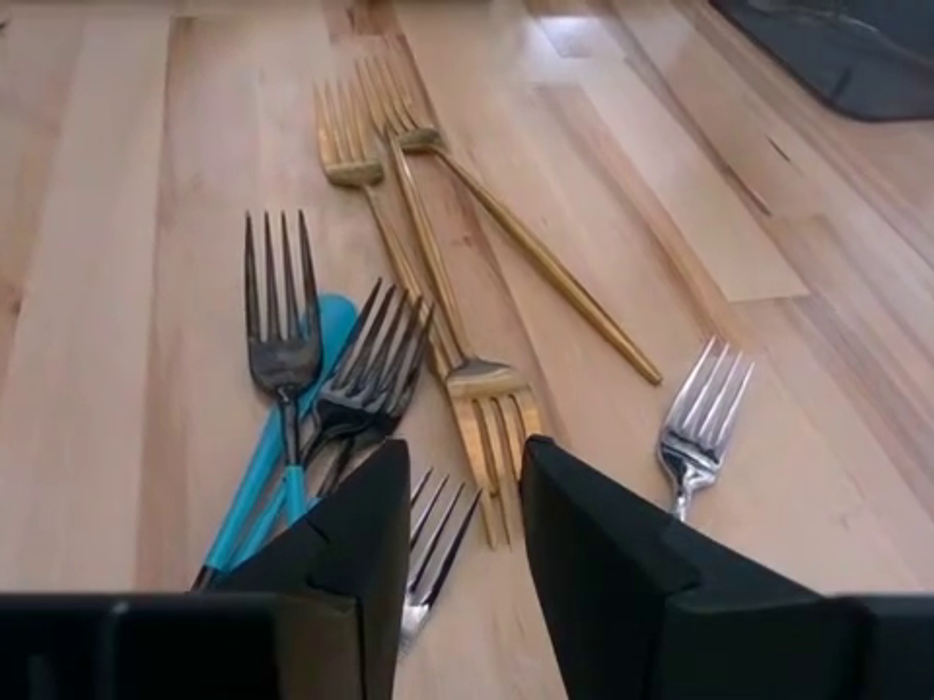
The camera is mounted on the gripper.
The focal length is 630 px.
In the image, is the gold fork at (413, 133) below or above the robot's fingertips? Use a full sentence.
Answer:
In the image, the gold fork at (413, 133) is above the robot's fingertips.
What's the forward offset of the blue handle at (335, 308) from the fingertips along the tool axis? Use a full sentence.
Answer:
Along the gripper's pointing direction, the blue handle at (335, 308) lies ahead of the fingertips by 5.1 in.
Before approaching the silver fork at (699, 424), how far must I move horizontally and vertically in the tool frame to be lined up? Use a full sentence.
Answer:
The alignment correction needed for the silver fork at (699, 424) in the gripper frame is 3.5 in right and 1.8 in down.
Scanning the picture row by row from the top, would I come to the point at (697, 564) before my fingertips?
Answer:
No.
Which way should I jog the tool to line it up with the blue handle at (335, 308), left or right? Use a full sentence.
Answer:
From the hand's current position, the blue handle at (335, 308) is to the left.
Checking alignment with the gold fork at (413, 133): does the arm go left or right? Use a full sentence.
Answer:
To bring the tool in line with the gold fork at (413, 133), nudge it left.
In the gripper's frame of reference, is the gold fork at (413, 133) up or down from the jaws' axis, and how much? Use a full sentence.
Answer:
The TCP, moving up or down in the gripper's own frame to center on the gold fork at (413, 133), needs to go 1.9 in up.
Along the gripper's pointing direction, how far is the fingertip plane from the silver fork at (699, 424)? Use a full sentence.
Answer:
Moving straight along its axis, the tool tip reaches the level of the silver fork at (699, 424) after 4.1 in.
